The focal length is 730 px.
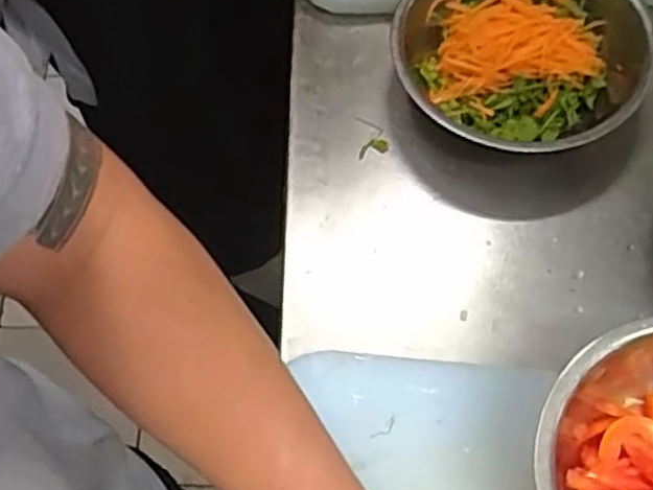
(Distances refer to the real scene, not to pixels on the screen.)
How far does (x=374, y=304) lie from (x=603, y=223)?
17.7cm

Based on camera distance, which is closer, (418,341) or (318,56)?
(418,341)

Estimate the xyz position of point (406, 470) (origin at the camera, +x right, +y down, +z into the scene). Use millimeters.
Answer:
(49, 138, 436)

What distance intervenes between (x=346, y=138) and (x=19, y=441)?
1.079ft

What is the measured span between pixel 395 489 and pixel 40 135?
281 mm

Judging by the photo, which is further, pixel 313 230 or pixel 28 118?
pixel 313 230

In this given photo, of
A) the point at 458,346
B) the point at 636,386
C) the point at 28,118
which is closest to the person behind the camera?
the point at 28,118

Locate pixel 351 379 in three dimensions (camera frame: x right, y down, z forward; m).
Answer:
(0.016, 0.088, 0.467)

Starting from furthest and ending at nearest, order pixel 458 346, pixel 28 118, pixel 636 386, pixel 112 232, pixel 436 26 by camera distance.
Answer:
pixel 436 26 → pixel 458 346 → pixel 636 386 → pixel 112 232 → pixel 28 118

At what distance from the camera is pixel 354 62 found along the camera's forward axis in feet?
2.007

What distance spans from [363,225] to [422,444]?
174 mm

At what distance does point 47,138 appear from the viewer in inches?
11.40

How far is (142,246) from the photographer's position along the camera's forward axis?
0.325 m

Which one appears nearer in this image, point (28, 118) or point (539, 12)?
point (28, 118)

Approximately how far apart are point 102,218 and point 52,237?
2.2 cm

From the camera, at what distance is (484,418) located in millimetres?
444

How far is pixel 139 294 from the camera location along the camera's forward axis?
32.1 cm

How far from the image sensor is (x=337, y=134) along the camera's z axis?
1.907 feet

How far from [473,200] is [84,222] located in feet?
1.067

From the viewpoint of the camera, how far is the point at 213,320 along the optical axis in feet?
1.121

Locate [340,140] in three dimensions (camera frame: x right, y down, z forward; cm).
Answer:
(1.1, -7.9, 57.9)

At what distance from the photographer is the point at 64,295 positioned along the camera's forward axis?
31.8cm

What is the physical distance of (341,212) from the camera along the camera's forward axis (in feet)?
1.807
